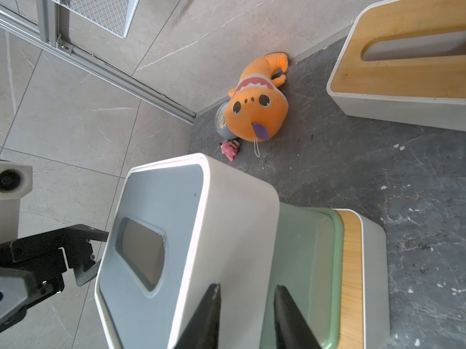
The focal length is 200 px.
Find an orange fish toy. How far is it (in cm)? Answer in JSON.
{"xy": [255, 105], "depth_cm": 36.3}
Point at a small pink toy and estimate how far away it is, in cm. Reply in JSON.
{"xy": [229, 149], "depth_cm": 49.5}
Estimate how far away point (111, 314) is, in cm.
15.4
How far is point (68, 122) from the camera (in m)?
0.568
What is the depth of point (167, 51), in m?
0.521
